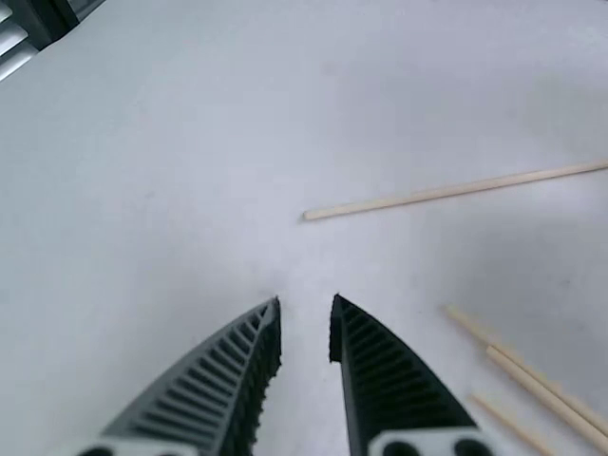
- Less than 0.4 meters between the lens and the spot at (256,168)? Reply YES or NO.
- YES
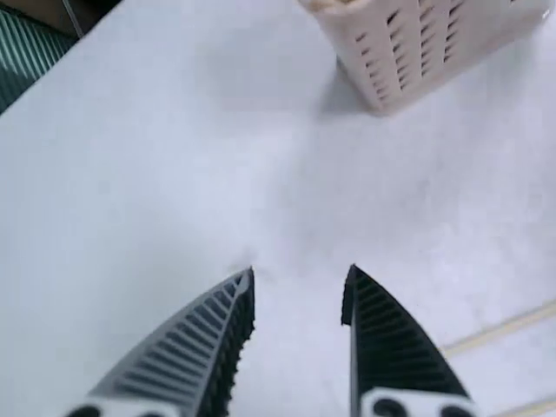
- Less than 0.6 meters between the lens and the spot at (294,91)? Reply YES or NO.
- YES
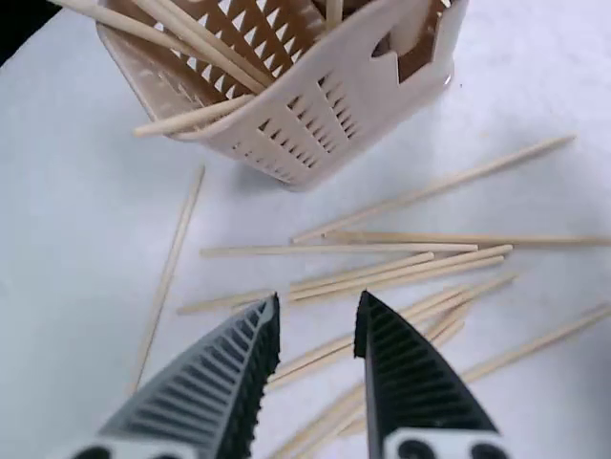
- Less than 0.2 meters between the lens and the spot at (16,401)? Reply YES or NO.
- NO
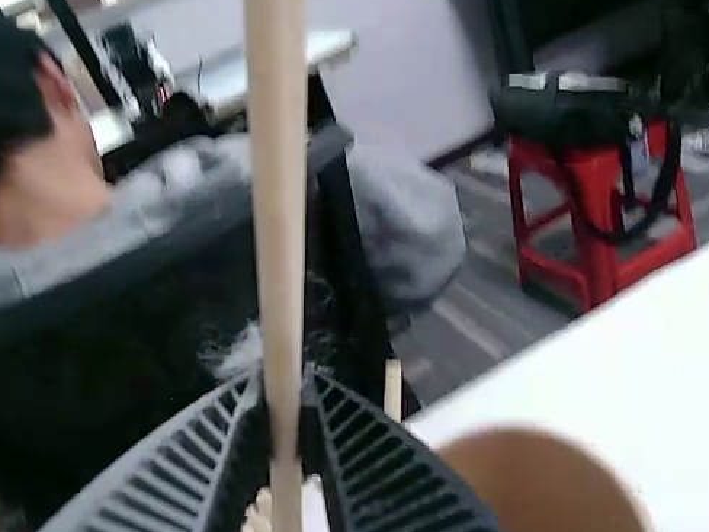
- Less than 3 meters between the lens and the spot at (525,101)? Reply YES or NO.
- YES
